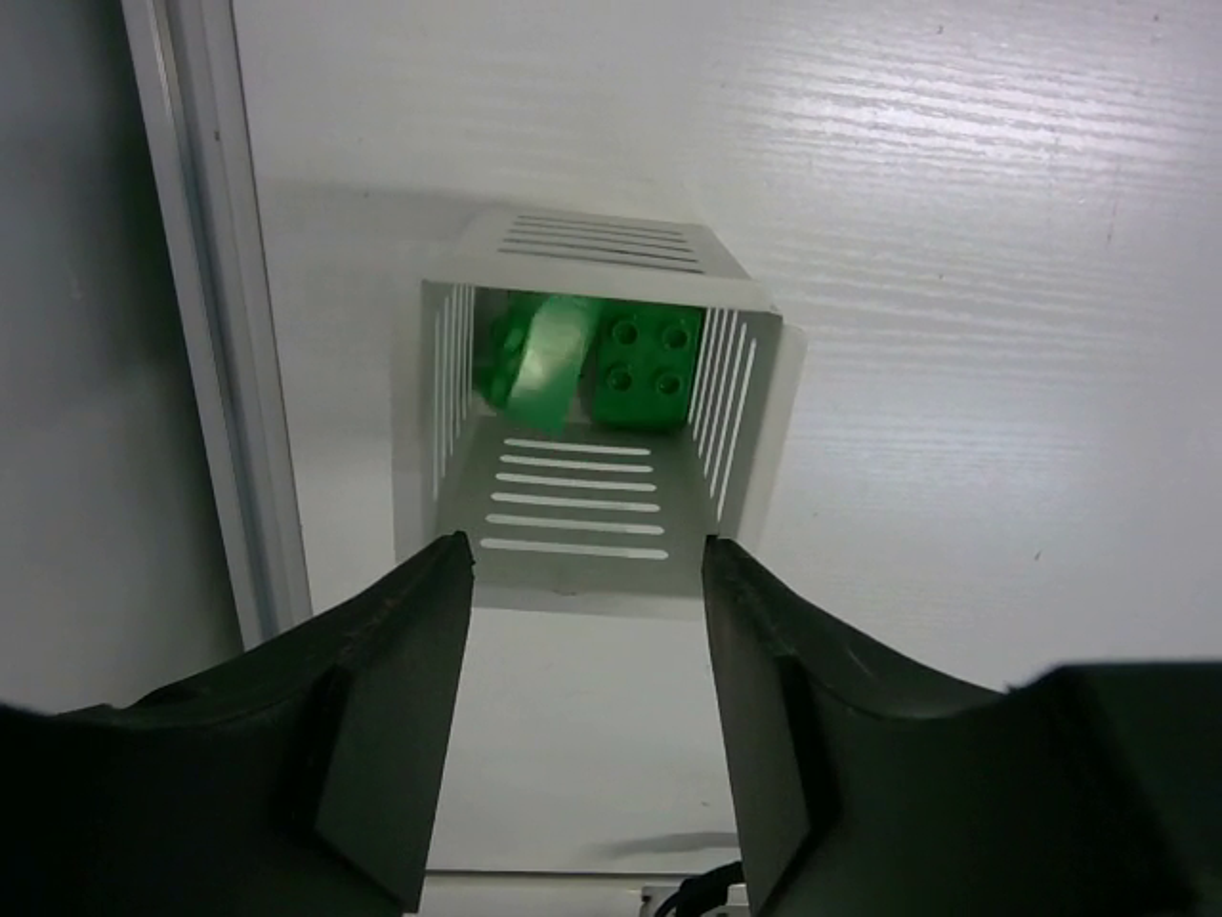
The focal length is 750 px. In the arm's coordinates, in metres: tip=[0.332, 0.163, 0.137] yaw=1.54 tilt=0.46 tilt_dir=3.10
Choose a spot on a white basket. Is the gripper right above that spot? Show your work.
White basket: pixel (592, 520)
Going straight down, the gripper lands at: (593, 384)
Error right in the image: about 0.000 m
Error up in the image: about -0.025 m
Image right, in the arm's axes = (cos(yaw), sin(yaw)) = (cos(1.54), sin(1.54)) = (0.031, 1.000)
Image up, in the arm's axes = (-sin(yaw), cos(yaw)) = (-1.000, 0.031)
Move = error right * image right + error up * image up = 0.000 * (0.031, 1.000) + (-0.025) * (-1.000, 0.031) = (0.025, -0.001) m
Goal = tip + move = (0.332, 0.163) + (0.025, -0.001) = (0.357, 0.162) m
Distance to move = sqrt(0.025^2 + (-0.001)^2) = 0.025 m
Lined up (within 0.02 m)? 0.025 >= 0.02, so no
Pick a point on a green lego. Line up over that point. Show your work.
Green lego: pixel (545, 335)
Going straight down, the gripper lands at: (593, 384)
Error right in the image: about -0.014 m
Error up in the image: about 0.022 m
Image right, in the arm's axes = (cos(yaw), sin(yaw)) = (cos(1.54), sin(1.54)) = (0.031, 1.000)
Image up, in the arm's axes = (-sin(yaw), cos(yaw)) = (-1.000, 0.031)
Move = error right * image right + error up * image up = -0.014 * (0.031, 1.000) + 0.022 * (-1.000, 0.031) = (-0.022, -0.013) m
Goal = tip + move = (0.332, 0.163) + (-0.022, -0.013) = (0.310, 0.150) m
Distance to move = sqrt((-0.022)^2 + (-0.013)^2) = 0.026 m
Lined up to begin with (within 0.02 m)? 0.026 >= 0.02, so no
